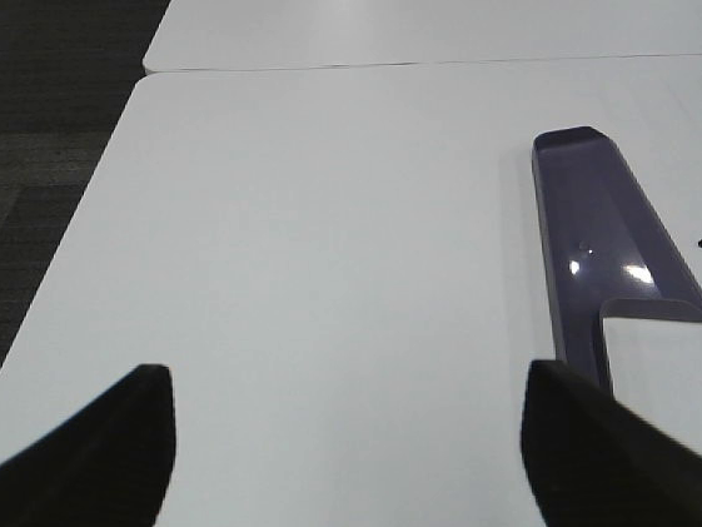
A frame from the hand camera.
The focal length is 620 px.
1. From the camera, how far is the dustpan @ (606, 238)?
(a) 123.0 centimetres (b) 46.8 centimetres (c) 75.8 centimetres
(b)
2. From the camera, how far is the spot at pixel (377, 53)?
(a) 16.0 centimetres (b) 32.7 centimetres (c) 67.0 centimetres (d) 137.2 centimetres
(c)
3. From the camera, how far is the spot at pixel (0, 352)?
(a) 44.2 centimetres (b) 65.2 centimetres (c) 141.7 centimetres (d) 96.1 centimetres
(c)
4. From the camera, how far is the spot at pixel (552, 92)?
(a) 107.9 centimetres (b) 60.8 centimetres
(b)
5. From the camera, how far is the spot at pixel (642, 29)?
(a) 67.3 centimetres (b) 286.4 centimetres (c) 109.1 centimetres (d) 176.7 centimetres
(a)
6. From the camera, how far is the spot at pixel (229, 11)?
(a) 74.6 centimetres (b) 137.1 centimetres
(a)
